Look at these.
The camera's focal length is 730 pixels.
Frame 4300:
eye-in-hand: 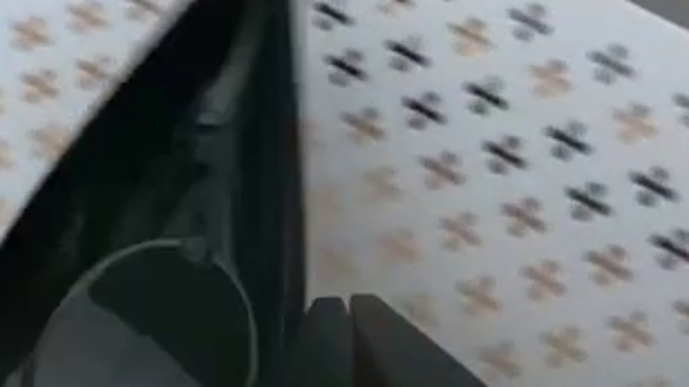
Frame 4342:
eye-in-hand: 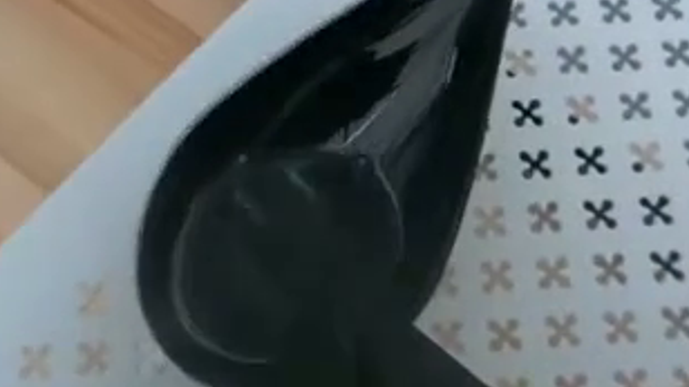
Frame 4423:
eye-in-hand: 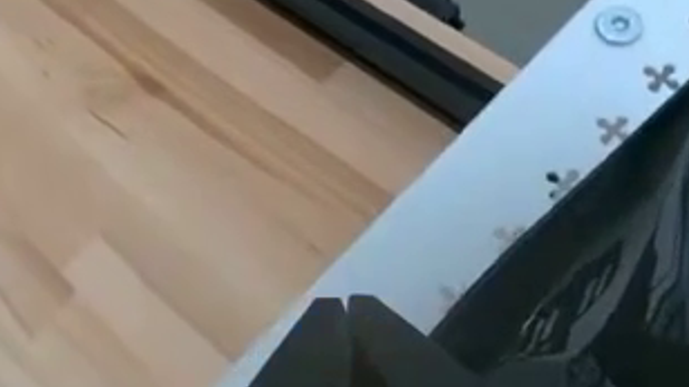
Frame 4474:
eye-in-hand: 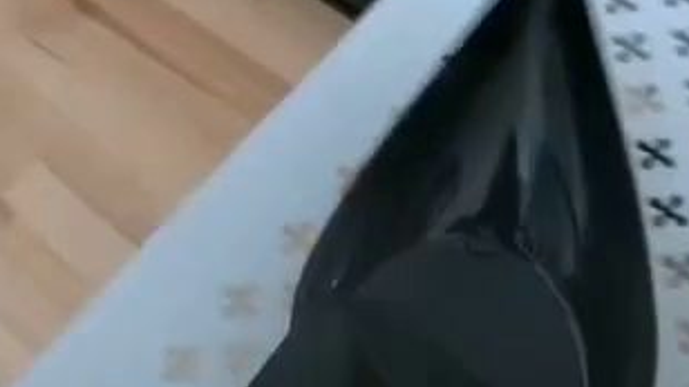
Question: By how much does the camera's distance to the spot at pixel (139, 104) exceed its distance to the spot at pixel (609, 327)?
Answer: By about 18.6 cm.

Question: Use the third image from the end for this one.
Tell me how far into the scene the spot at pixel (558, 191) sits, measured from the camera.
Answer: Approximately 15.2 cm.

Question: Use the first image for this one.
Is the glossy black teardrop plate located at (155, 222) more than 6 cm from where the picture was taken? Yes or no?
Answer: Yes.

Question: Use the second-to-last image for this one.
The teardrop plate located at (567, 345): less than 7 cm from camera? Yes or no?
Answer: No.

